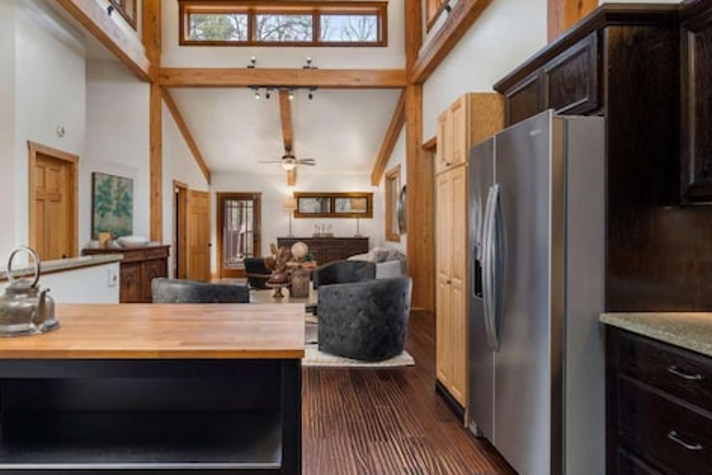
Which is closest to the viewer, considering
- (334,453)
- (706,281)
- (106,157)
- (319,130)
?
(706,281)

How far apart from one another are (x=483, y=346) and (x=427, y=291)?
12.5 feet

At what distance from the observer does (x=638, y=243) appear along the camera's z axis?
1.96 meters

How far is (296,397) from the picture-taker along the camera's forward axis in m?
1.37

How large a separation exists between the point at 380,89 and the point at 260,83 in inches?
75.4

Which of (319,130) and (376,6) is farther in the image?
(319,130)

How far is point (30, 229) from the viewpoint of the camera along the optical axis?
3.82 metres

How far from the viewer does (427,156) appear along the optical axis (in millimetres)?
6414

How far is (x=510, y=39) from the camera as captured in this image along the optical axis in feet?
11.7

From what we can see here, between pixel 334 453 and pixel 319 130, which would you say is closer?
pixel 334 453

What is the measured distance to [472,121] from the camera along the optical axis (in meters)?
2.86

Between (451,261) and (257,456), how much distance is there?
80.6 inches

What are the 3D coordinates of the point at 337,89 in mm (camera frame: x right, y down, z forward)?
(-317, -2350, 7016)

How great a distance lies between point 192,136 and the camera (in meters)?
8.05

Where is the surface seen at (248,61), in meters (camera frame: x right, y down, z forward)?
(-1.60, -2.60, 6.37)

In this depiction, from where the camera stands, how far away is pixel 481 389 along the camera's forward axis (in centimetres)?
264

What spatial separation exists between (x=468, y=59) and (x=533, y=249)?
3108 millimetres

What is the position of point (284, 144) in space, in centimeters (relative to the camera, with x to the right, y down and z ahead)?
(-140, -181, 848)

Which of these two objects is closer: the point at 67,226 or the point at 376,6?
the point at 67,226

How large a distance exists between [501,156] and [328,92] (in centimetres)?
531

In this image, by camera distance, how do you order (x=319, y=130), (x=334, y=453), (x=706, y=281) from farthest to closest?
(x=319, y=130), (x=334, y=453), (x=706, y=281)

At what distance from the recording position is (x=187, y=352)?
4.33 feet

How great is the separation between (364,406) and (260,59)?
17.0 ft
